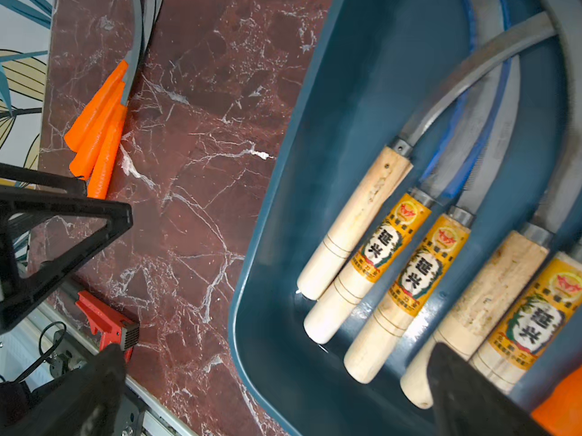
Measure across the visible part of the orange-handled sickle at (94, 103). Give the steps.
True span ≈ 13.6 cm
Endpoints: (68, 147), (121, 61)
Apparent span = √((121 − 68)² + (147 − 61)²) = 101 px
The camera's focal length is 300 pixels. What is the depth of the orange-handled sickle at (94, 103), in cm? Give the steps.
Depth = focal length × true span ÷ apparent span = 300 × 13.6 ÷ 101 = 40.4 cm
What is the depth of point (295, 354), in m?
0.251
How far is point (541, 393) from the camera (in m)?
0.194
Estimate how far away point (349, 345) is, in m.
0.250
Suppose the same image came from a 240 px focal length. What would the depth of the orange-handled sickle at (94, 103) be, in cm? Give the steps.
Depth = focal length × true span ÷ apparent span = 240 × 13.6 ÷ 101 = 32.3 cm
